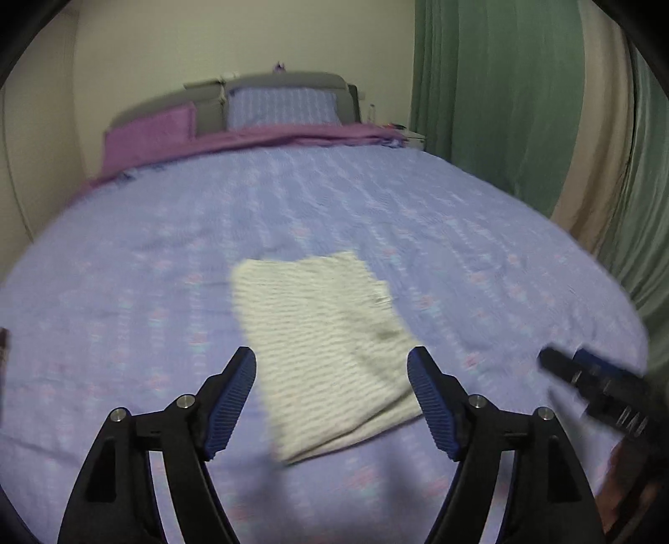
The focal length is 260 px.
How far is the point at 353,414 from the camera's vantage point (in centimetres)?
18.6

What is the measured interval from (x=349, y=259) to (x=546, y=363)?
0.249 m

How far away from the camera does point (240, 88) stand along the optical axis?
1224 millimetres

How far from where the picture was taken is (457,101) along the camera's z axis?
4.182ft

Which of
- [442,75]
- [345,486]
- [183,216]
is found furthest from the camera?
[442,75]

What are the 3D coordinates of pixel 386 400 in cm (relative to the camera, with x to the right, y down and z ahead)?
(4.5, 9.5, 19.1)

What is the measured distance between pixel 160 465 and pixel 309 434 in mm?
134

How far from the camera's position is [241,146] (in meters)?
0.773

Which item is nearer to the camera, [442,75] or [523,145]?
[523,145]

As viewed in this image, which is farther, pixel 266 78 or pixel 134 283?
pixel 266 78

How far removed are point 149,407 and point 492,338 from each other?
35.7 cm

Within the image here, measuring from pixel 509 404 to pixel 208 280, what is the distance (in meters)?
0.360

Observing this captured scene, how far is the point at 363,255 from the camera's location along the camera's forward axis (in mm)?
330

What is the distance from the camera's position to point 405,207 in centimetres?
43.4

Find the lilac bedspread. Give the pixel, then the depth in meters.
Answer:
(460,234), 0.378 meters

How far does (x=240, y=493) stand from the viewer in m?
0.136

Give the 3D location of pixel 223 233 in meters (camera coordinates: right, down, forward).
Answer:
(-0.159, -0.074, 0.353)

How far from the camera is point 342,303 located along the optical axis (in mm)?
266
